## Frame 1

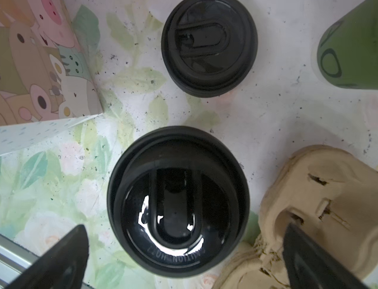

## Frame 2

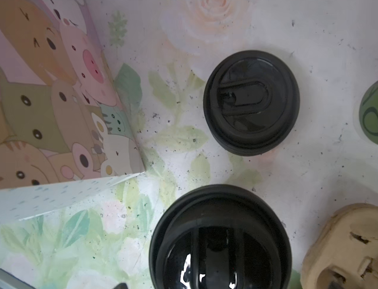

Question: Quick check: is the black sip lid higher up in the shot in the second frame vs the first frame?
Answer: No

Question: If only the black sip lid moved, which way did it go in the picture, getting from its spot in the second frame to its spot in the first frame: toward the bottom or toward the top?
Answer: Toward the top

